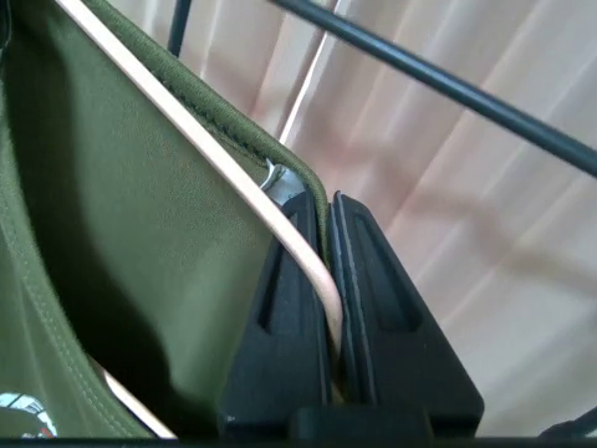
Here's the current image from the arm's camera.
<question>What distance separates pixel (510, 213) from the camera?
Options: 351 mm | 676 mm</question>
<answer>676 mm</answer>
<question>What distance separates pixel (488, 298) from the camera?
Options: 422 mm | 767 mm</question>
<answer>767 mm</answer>
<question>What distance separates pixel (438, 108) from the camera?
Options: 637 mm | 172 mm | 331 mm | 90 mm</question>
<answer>637 mm</answer>
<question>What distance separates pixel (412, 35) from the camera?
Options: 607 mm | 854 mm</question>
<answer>607 mm</answer>
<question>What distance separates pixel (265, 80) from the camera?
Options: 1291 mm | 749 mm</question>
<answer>749 mm</answer>
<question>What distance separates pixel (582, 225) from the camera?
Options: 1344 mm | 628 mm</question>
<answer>628 mm</answer>
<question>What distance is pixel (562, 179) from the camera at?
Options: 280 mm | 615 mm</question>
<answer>615 mm</answer>
